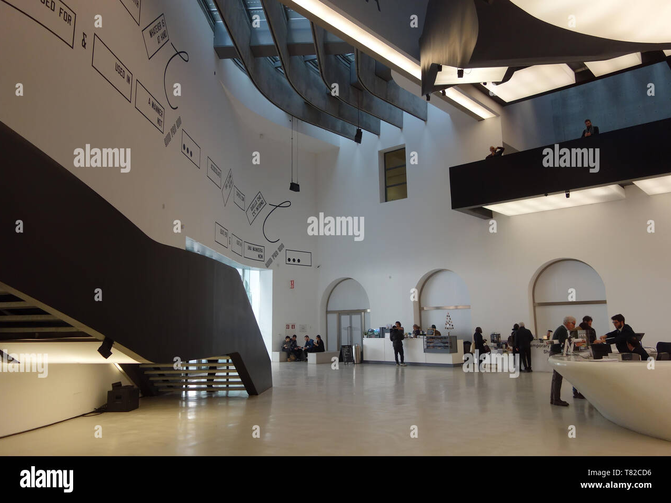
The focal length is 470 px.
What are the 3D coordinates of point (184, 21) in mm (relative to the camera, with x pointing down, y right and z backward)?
(-5608, -3675, -11385)

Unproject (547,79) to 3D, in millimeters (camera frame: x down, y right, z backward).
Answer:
(-4364, 5388, -11841)

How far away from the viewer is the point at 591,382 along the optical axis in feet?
16.2

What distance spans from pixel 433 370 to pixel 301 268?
7.76 meters

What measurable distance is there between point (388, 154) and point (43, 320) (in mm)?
15648

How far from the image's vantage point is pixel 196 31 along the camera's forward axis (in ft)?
39.9

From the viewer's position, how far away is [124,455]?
4.30 m

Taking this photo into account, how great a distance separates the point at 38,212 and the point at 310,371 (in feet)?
35.5

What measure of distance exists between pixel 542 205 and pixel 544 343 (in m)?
3.71

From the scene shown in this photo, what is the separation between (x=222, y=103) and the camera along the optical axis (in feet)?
46.6

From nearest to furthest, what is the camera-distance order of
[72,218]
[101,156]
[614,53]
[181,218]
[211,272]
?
1. [72,218]
2. [614,53]
3. [211,272]
4. [101,156]
5. [181,218]

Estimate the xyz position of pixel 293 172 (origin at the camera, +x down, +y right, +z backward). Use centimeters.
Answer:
(-321, -169, -1891)

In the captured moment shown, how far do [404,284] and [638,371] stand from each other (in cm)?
1230

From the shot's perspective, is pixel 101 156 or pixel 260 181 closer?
pixel 101 156

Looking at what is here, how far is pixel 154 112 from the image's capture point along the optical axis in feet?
31.6

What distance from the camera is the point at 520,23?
18.6ft

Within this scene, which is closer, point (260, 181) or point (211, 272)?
point (211, 272)

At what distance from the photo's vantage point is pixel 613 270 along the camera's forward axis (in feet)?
40.8

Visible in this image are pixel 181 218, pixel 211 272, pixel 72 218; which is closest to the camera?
pixel 72 218

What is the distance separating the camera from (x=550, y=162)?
1098 centimetres

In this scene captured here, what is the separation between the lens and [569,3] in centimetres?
401

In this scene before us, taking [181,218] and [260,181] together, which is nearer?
[181,218]

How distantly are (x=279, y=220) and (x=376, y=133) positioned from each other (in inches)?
197
